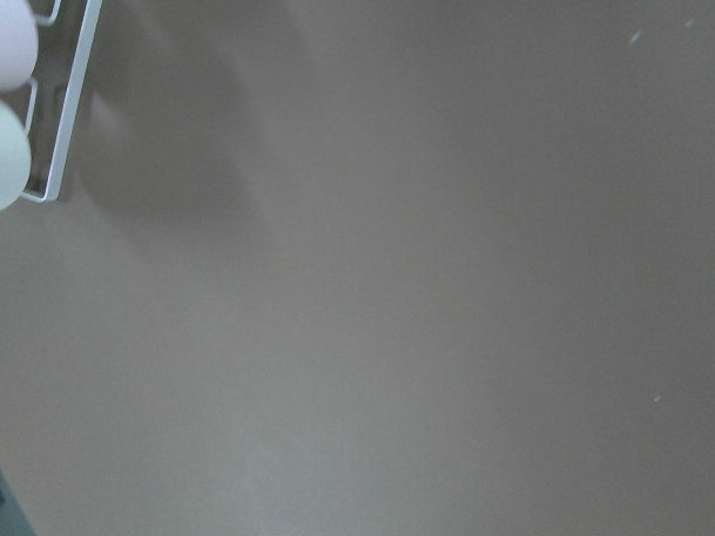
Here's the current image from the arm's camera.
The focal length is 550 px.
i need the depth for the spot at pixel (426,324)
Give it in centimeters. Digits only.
40
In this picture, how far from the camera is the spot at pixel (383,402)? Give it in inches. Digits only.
16
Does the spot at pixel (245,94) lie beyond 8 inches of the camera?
yes
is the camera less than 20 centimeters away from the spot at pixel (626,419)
no
